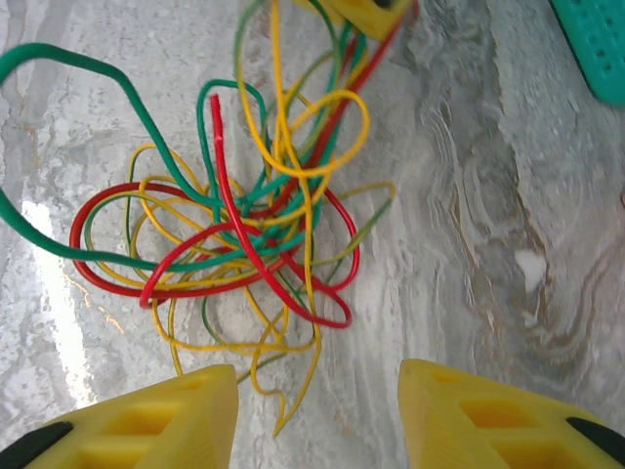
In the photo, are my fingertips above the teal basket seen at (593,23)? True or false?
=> False.
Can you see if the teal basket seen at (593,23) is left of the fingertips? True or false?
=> false
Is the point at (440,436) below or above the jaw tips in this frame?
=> In the frame, the point at (440,436) is below the jaw tips.
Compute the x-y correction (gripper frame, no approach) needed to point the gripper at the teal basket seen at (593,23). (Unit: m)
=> It's 0.151 m to the right and 0.088 m up.
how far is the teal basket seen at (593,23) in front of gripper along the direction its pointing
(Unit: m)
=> Estimated 0.165 m.
